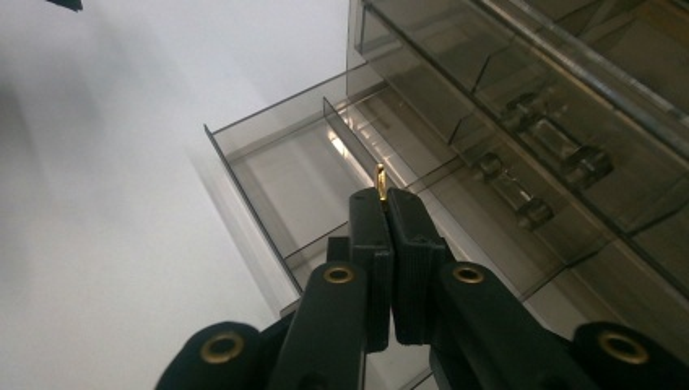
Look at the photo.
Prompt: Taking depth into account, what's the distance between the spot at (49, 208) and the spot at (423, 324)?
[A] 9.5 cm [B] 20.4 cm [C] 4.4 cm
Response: B

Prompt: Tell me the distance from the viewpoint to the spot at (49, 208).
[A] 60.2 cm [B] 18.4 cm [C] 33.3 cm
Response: B

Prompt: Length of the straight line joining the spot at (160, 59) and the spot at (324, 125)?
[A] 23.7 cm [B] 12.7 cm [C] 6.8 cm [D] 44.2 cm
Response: B

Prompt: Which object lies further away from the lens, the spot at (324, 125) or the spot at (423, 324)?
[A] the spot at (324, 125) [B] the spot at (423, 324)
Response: A

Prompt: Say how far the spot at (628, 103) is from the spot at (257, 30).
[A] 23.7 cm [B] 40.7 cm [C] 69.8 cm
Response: A

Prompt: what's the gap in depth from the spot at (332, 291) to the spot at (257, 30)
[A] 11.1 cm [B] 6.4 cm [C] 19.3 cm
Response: C

